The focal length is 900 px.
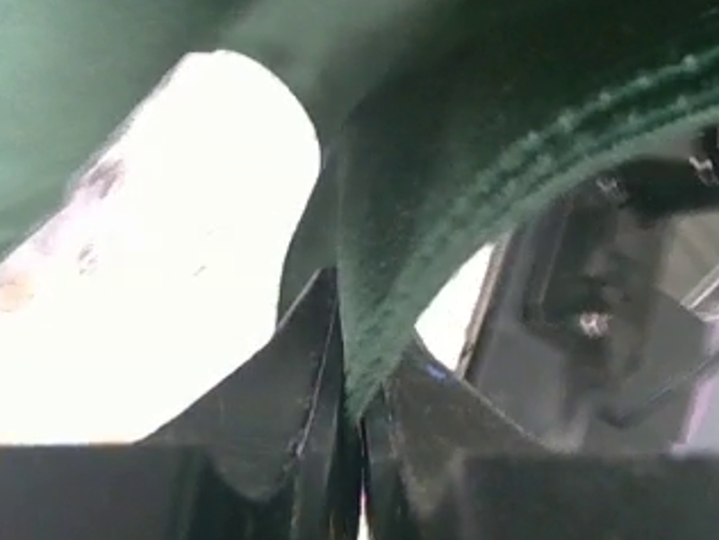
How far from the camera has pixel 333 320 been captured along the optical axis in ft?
0.390

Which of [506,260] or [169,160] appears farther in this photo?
[506,260]

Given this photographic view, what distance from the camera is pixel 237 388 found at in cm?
9.6

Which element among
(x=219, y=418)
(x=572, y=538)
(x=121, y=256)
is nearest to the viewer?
(x=572, y=538)

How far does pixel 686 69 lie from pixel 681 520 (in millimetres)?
48

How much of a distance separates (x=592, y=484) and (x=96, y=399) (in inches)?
11.03

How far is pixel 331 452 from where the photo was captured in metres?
0.084

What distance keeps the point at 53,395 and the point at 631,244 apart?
10.61 inches

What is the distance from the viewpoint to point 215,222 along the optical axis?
0.320 m

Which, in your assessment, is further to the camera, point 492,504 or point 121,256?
point 121,256

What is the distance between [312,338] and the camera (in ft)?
0.366

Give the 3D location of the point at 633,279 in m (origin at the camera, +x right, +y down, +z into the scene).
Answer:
(0.130, 0.004, 0.425)

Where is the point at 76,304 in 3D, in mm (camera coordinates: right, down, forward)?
(-92, 11, 293)

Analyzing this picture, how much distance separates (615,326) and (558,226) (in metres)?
0.056

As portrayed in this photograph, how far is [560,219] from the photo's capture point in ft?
1.322

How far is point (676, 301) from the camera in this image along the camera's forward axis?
443 millimetres

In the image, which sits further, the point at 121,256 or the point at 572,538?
the point at 121,256

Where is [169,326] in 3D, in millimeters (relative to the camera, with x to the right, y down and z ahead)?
(-65, 19, 309)

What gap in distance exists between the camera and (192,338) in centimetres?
31.3

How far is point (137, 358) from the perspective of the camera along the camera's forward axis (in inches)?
11.93

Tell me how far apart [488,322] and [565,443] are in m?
0.067

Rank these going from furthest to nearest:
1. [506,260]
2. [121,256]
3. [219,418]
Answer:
1. [506,260]
2. [121,256]
3. [219,418]

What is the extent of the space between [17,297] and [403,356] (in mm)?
212
